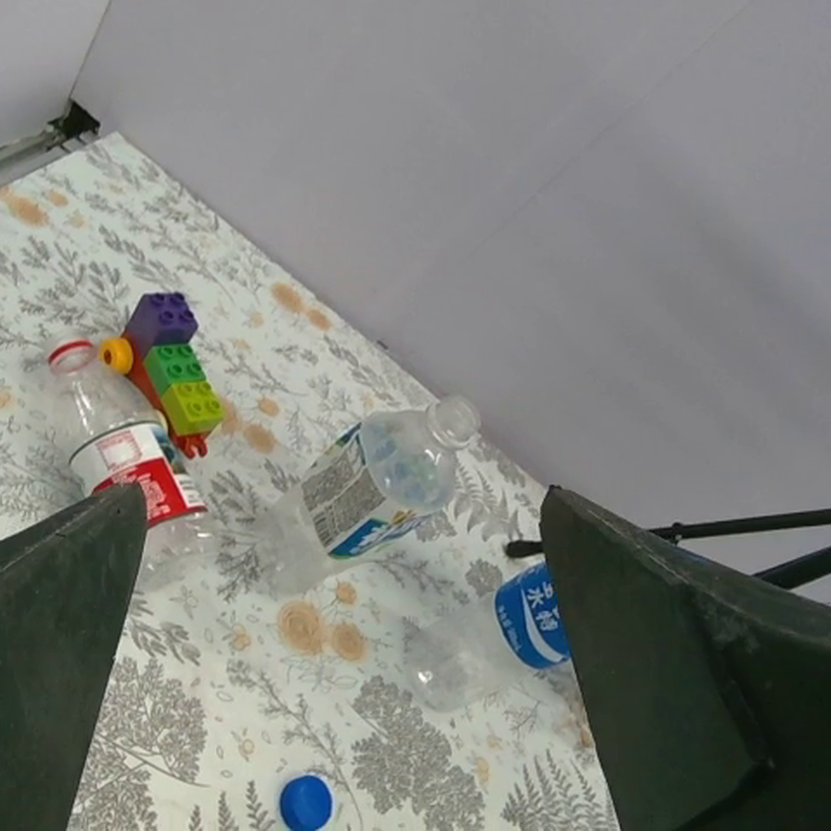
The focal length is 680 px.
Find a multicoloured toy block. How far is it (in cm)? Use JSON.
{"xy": [168, 364], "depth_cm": 47.7}
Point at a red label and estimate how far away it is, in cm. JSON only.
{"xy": [128, 464], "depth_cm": 39.8}
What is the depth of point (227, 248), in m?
0.691
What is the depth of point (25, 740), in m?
0.097
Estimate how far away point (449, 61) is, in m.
0.592
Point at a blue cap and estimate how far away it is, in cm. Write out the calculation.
Position in the image: (305, 800)
Endpoints: (279, 802), (333, 802)
Size in the image = 333 − 279 = 54 px
Actual size ≈ 3.3 cm
Depth = focal length × actual size ÷ size in the image = 680 × 3.3 ÷ 54 = 41.6 cm
